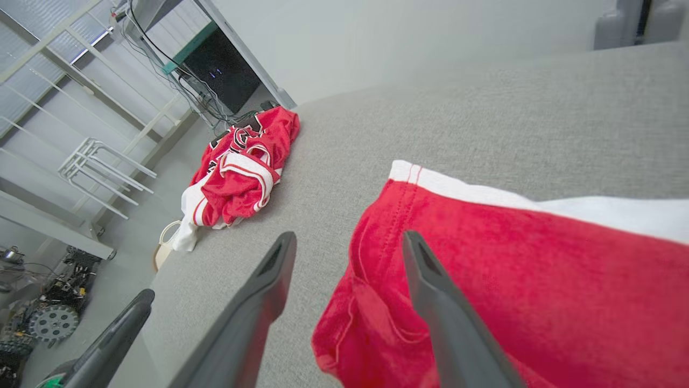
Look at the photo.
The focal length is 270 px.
(1) distance from camera to the spot at (554, 103)? Tell me briefly.
Solution: The depth is 0.21 m.
(2) Depth reading at the spot at (245, 48)? Tell me briefly.
Solution: 0.93 m from the camera.
(3) Which one is deeper in the image, the spot at (325, 283) or the spot at (76, 79)? Tell me briefly.
Solution: The more distant is the spot at (76, 79).
(4) In terms of distance from the camera, does the spot at (213, 80) exceed the spot at (74, 148)? Write 1 for yes and 0 for no.
Solution: 0
(5) What depth does the camera see the spot at (153, 136) at? Tell me briefly.
Solution: 2.23 m, roughly.
(6) what's the real distance the spot at (554, 103) to the spot at (245, 48)
Tell me briefly.
Solution: They're about 1.02 m apart.
(7) what's the real distance the spot at (74, 148) to the spot at (153, 136)
Tell me briefly.
Solution: Just about 0.55 m.
(8) Estimate, in the real 3D scene, the distance from the spot at (76, 79) to the spot at (325, 283). Tell me briefly.
Solution: My estimate is 2.82 m.
